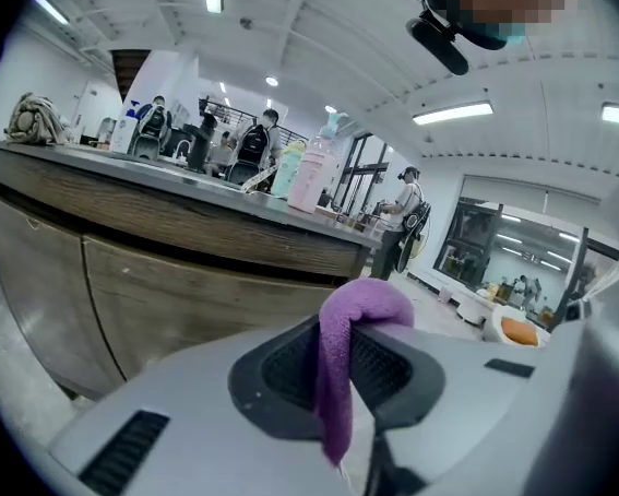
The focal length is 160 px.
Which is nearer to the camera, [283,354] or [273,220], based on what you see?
[283,354]

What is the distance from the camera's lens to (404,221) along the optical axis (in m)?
1.696

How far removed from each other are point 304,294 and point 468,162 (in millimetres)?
4207

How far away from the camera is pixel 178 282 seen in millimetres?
167

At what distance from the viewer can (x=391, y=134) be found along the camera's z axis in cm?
278.6

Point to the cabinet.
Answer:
(139, 295)

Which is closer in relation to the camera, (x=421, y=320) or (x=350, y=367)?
(x=350, y=367)

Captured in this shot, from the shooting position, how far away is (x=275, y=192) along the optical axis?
1.699ft

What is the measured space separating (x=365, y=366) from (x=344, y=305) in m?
0.037

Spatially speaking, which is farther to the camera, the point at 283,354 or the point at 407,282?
the point at 407,282

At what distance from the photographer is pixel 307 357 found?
0.284 feet

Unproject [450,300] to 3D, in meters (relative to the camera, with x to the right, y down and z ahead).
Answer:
(2.485, 1.005, 2.304)

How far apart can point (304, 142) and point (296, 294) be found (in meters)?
0.494

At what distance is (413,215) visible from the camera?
1675 millimetres

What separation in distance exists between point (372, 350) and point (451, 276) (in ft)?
12.622

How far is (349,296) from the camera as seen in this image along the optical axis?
93mm

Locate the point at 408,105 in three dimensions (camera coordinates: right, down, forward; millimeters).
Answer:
(1511, -2224, 1763)

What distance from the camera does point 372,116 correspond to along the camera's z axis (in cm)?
249.3
